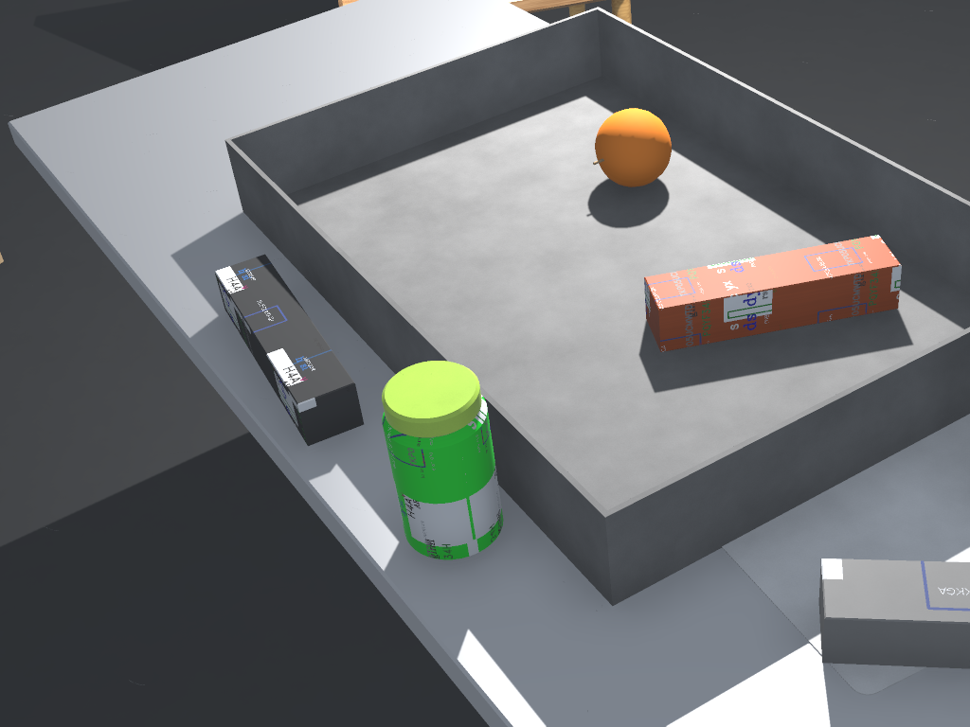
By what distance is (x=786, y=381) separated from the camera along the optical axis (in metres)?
0.989

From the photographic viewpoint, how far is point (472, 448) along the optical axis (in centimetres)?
83.6

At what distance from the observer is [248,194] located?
123.2 centimetres

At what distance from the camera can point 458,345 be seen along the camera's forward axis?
3.503 ft

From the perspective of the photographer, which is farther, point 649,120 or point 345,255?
point 649,120

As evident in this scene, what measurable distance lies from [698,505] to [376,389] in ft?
0.985

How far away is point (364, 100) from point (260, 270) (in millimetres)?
243

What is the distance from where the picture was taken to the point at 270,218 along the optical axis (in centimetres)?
119.8

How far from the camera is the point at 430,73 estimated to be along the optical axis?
1301 mm

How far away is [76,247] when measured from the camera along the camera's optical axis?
248.2 cm

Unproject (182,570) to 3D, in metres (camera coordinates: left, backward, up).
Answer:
(0.393, -1.796, -0.269)

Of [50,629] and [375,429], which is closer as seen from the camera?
[375,429]

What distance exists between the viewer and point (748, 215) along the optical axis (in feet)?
3.834

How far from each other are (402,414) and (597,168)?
506mm

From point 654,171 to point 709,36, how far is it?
1786mm

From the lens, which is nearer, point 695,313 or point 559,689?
point 559,689

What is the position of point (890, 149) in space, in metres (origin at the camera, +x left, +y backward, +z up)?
(-0.714, -2.434, 0.377)
